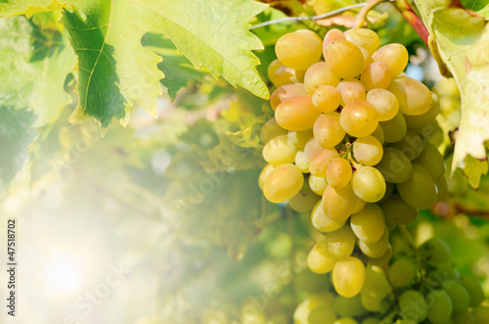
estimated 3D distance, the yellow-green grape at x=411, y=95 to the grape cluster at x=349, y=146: 4.3 centimetres.
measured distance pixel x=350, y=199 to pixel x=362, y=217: 1.7 centimetres.
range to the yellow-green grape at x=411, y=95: 32.8 centimetres.
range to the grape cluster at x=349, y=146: 33.1 centimetres.
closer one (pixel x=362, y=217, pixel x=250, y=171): Pixel x=362, y=217.
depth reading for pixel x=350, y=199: 32.9 centimetres.
